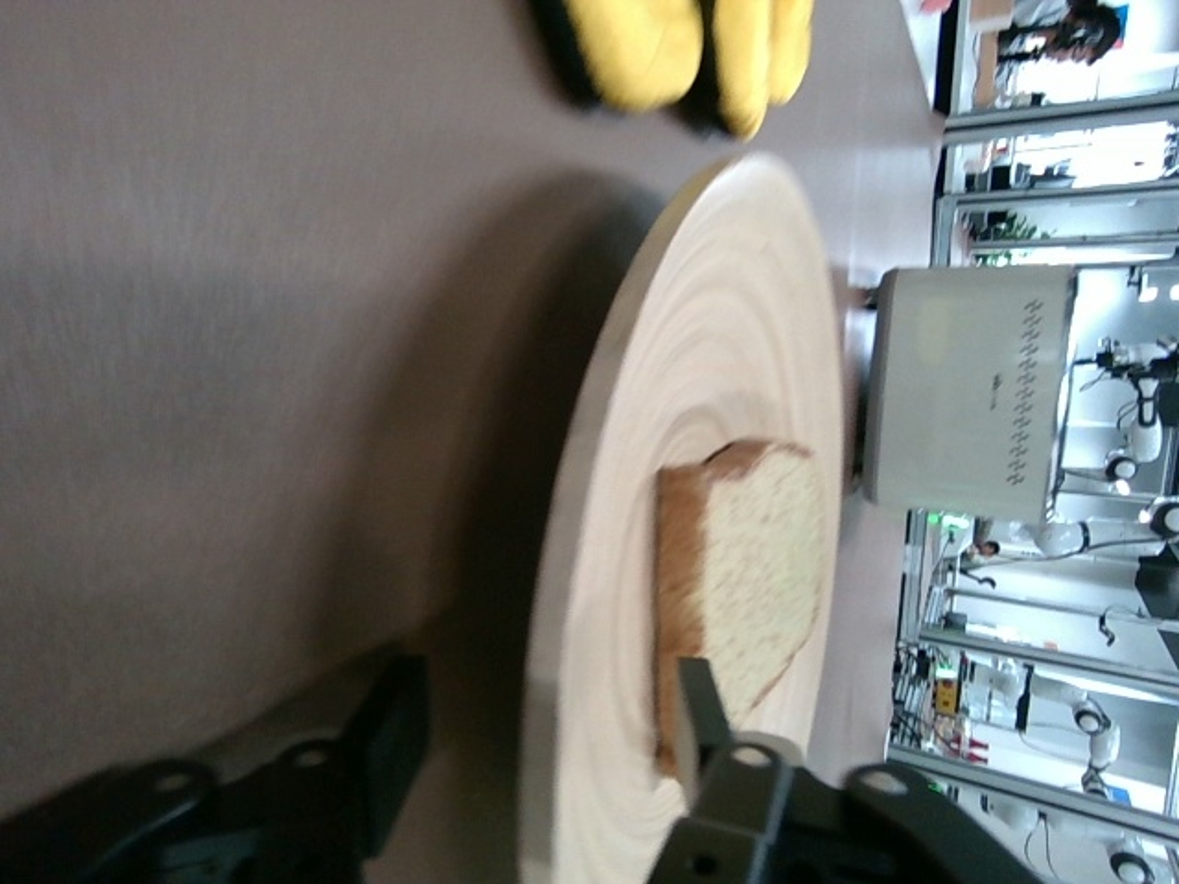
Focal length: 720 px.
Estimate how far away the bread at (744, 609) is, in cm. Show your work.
True span ≈ 11.3 cm
Endpoints: (744, 441), (744, 717)
Apparent span = 717 − 441 = 276 px
Distance = focal length × true span / apparent span = 720 × 11.3 / 276 = 29.5 cm
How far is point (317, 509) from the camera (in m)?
0.14
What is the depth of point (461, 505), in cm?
17.9
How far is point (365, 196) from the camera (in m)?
0.14
